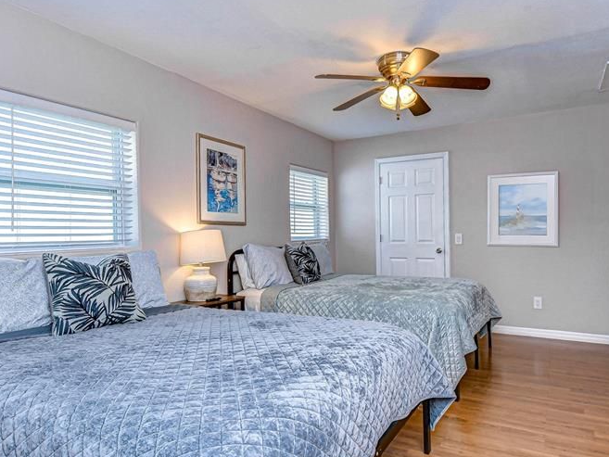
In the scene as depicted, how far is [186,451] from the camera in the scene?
3.28 feet

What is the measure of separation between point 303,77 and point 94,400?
2.88 metres

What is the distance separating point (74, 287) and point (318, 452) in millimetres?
1648

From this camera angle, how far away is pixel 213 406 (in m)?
1.17

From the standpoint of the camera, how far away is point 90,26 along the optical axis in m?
2.70

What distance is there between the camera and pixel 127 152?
3.16m

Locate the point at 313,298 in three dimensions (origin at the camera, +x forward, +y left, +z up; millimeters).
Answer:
(3366, -83, -545)

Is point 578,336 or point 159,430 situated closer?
point 159,430

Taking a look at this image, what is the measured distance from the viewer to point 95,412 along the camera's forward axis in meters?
1.19

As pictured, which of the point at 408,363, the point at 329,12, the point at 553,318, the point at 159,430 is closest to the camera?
the point at 159,430

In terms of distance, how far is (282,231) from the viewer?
4784 mm

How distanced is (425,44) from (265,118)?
6.99 ft

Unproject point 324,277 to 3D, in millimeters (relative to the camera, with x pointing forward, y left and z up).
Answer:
(4432, -224, -501)

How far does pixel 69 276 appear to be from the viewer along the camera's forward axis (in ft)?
7.55

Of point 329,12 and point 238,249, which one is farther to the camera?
point 238,249

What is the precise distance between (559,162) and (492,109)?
0.93 metres

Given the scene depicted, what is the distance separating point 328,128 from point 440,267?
85.3 inches

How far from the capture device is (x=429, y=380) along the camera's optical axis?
205cm

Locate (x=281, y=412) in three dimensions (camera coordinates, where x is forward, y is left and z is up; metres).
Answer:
(1.15, 0.06, -0.48)

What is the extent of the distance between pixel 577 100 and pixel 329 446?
4.26m

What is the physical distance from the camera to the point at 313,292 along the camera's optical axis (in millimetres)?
3469

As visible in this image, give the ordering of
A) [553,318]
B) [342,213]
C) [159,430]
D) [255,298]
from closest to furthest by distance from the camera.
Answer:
[159,430]
[255,298]
[553,318]
[342,213]
